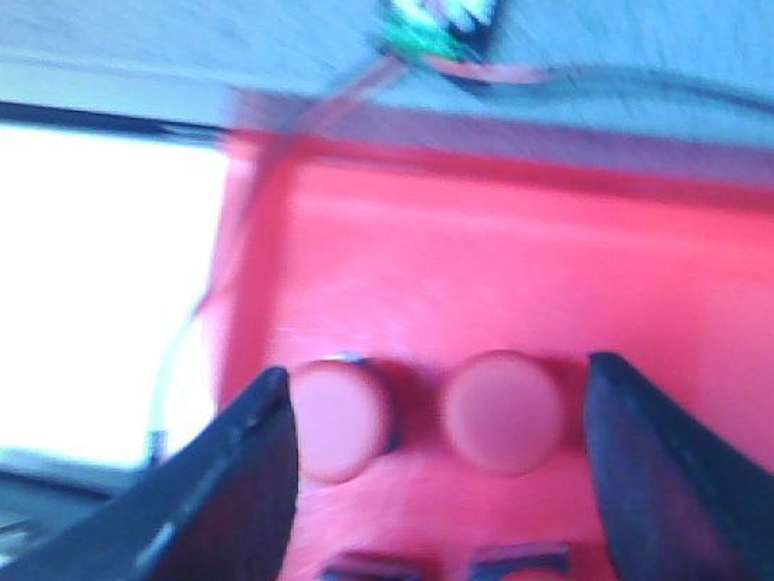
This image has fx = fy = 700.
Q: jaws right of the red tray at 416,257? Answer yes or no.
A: Yes.
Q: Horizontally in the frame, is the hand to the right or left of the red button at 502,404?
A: Left.
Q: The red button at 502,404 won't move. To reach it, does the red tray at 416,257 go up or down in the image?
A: Down.
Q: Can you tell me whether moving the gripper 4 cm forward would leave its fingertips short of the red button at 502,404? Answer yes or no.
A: Yes.
